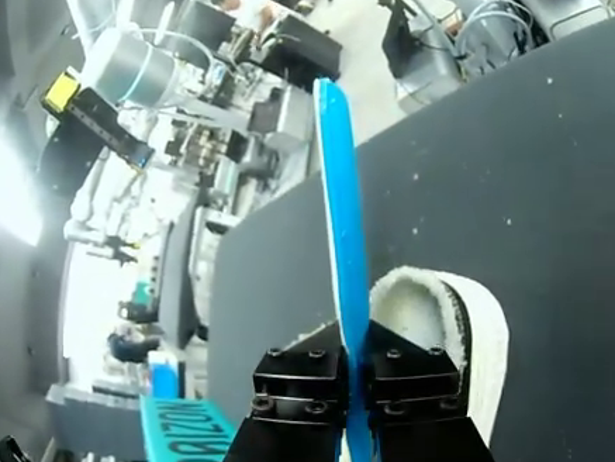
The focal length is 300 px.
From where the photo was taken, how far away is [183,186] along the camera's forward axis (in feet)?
12.883

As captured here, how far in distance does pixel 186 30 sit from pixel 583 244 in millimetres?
2312

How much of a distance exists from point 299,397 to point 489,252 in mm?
138

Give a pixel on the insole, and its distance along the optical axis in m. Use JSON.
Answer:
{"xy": [342, 196], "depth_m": 0.093}

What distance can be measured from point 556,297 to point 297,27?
2.259 meters

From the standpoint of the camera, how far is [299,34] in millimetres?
1779

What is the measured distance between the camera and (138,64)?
36.0 cm

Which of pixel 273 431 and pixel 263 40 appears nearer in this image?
pixel 273 431

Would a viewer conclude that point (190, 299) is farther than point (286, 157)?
No

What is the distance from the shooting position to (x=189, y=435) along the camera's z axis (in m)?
0.340

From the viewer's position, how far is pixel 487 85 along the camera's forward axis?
17.0cm

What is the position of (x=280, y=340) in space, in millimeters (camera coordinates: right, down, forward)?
(-34, 129, 337)

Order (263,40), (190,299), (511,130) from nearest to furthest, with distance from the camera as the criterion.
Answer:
(511,130), (190,299), (263,40)

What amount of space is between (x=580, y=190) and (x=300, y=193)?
0.310 m

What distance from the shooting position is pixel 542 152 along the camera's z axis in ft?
0.425

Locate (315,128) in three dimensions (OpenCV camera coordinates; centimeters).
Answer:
(4.5, -69.5, 195.6)

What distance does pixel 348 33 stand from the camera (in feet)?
6.691

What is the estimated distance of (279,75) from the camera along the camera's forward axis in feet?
6.406
